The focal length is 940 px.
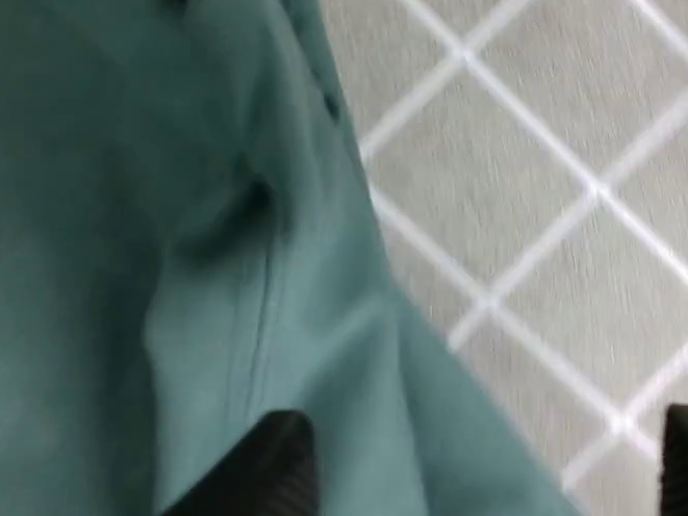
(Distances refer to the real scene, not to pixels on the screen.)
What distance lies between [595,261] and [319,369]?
67mm

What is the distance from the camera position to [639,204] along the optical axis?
210 mm

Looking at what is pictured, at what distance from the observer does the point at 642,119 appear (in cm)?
20.7

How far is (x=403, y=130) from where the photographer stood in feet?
0.670

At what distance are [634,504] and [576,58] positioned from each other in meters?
0.106

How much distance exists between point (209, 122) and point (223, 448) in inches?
2.73

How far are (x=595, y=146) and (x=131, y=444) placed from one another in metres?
0.121

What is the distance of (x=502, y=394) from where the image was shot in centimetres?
21.5

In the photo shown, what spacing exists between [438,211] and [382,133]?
0.021 meters

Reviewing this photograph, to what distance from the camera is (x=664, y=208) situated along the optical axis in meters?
0.211

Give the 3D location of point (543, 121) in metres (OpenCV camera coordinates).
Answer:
(0.044, -0.030, 0.205)

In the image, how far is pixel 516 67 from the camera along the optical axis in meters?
0.203

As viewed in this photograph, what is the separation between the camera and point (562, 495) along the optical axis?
220 mm

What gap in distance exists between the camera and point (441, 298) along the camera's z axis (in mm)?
210

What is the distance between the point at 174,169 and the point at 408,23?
0.059 meters

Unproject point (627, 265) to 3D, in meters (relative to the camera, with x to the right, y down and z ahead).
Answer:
(0.065, 0.002, 0.212)

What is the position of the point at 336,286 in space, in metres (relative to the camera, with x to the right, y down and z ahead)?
(-0.002, 0.006, 0.206)

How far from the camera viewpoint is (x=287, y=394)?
0.207 m
